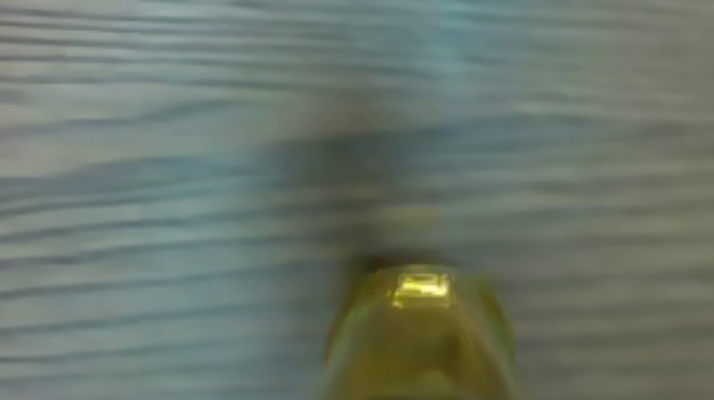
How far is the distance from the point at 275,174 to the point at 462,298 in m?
0.06

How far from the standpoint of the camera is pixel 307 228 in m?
0.21

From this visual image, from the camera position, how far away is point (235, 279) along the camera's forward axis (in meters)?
0.22

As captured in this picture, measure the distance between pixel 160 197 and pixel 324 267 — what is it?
0.05m

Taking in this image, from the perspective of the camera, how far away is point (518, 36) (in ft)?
0.68

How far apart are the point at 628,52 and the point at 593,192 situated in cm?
4.0

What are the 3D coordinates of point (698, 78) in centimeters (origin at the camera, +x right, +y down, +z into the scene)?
(9.7, -3.5, 21.0)

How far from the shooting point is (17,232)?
0.700ft

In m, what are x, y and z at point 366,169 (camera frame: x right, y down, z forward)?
(0.003, -0.008, 0.213)

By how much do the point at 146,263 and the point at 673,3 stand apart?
6.41 inches

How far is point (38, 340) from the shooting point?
0.713ft

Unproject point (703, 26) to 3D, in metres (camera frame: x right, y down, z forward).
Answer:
(0.098, -0.049, 0.209)

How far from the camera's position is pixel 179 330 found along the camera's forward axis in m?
0.22

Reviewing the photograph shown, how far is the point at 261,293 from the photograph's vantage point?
217 mm

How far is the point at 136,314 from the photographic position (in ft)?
0.71

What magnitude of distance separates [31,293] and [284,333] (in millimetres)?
69

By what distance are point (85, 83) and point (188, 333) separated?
7.2 centimetres

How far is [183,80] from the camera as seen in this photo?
209 mm
